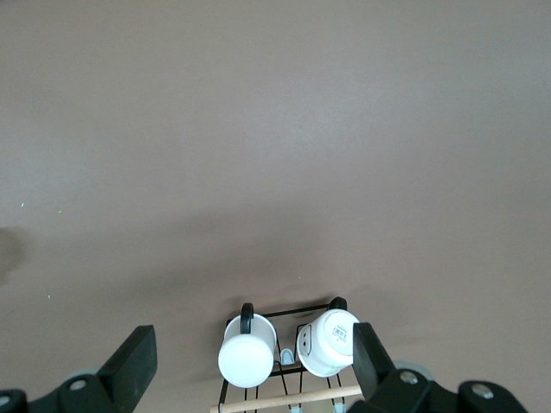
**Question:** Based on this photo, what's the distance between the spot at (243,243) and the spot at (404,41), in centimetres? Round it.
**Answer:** Around 47 centimetres.

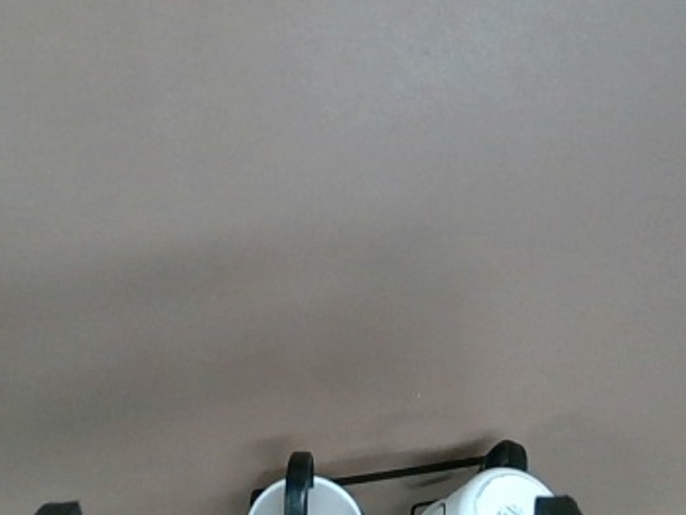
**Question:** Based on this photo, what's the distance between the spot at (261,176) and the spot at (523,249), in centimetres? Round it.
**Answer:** Around 23 centimetres.

